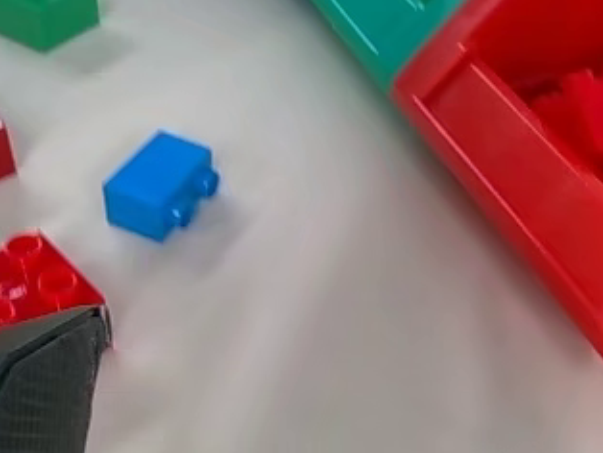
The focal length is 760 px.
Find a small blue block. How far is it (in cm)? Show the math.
Position in the image: (152, 196)
Edges: (121, 227), (205, 147)
Apparent span = sqrt((205 - 121)^2 + (227 - 147)^2) = 116 px
Physical span ≈ 3.6 cm
Distance from the camera = focal length * physical span / apparent span = 760 * 3.6 / 116 = 23.6 cm
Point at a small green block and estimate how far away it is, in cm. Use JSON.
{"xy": [37, 0], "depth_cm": 28.5}
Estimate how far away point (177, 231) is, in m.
0.24
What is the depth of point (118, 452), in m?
0.18
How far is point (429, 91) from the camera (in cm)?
23.6
